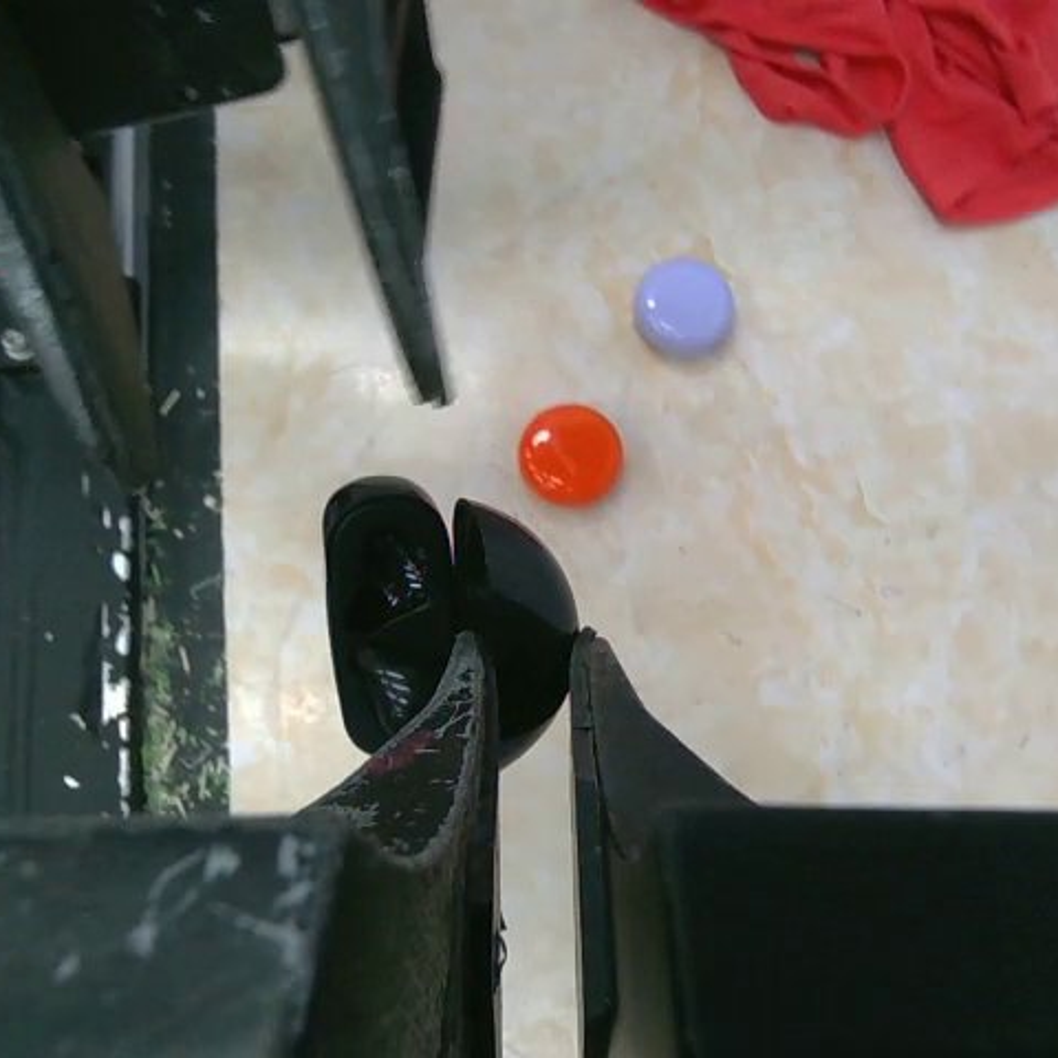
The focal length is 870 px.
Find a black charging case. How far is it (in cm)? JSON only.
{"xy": [395, 607], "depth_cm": 15.2}
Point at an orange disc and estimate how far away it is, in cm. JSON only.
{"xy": [571, 455], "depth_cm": 40.0}
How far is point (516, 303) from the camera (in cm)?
43.5
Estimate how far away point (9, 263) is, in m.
0.11
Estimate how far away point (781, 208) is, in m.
0.46
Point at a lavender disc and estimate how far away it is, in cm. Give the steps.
Position in the image: (686, 307)
Edges: (633, 309), (735, 309)
Span in pixels = 735 - 633 = 102 px
Physical span ≈ 4.9 cm
Depth = focal length * physical span / span in pixels = 870 * 4.9 / 102 = 41.8 cm
